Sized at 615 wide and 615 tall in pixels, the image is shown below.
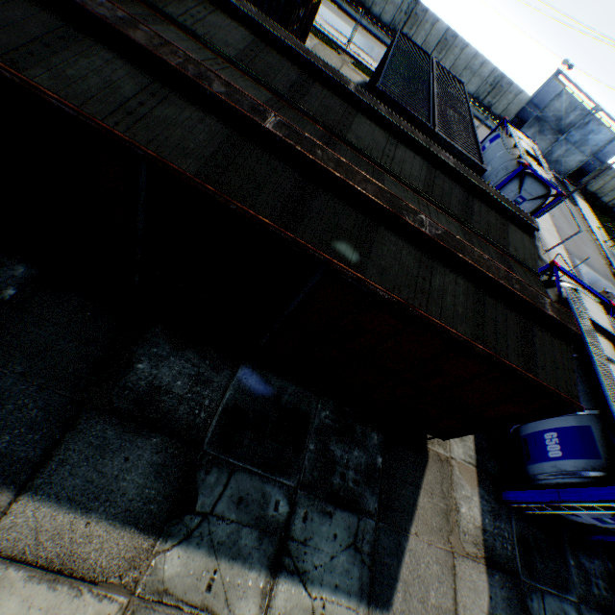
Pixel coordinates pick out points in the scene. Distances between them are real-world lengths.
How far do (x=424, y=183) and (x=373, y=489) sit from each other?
6790 millimetres

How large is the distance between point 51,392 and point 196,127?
466 cm

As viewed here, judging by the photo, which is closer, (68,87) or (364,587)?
(68,87)

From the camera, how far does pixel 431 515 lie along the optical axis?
689cm

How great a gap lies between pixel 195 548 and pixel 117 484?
1.56m

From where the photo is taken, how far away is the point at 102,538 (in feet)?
14.4

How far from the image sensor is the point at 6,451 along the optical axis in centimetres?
437

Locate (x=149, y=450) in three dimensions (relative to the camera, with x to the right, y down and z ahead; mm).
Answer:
(-2639, 2382, 5133)

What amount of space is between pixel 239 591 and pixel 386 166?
8.06m

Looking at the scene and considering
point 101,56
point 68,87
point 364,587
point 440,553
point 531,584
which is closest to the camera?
point 68,87

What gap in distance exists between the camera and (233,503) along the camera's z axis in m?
5.30

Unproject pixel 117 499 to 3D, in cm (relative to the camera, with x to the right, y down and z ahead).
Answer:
(-287, 290, 466)

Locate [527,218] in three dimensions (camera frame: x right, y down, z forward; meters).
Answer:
(5.75, -2.33, 8.05)

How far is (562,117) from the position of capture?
3203cm

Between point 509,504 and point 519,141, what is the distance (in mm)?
19610

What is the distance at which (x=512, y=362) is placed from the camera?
494 cm

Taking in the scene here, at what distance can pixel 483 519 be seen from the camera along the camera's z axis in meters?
7.46

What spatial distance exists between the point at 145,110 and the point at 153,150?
635 mm

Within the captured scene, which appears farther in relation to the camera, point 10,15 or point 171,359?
point 171,359

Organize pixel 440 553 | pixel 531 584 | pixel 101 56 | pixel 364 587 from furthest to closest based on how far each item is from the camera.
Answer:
pixel 531 584 > pixel 440 553 > pixel 364 587 > pixel 101 56

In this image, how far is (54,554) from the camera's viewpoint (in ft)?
13.4

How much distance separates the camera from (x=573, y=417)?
7477 millimetres

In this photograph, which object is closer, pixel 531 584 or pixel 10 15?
pixel 10 15
